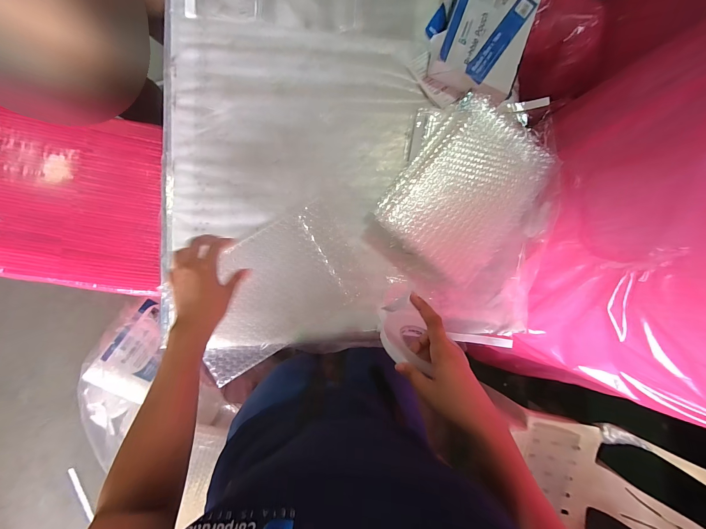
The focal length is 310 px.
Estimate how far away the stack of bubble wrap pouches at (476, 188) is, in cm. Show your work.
Opposite edges: (509, 108), (422, 273)
True size ~ 33.4 cm
Size in the image = sqrt((509 - 422)**2 + (273 - 108)**2) = 187 px
Distance from the camera = focal length * true size / size in the image = 310 * 33.4 / 187 = 55.4 cm
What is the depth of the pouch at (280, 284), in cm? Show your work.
Opposite edges: (205, 352), (361, 292)
True size ~ 28.1 cm
Size in the image = sqrt((361 - 205)**2 + (352 - 292)**2) = 167 px
Distance from the camera = focal length * true size / size in the image = 310 * 28.1 / 167 = 52.2 cm
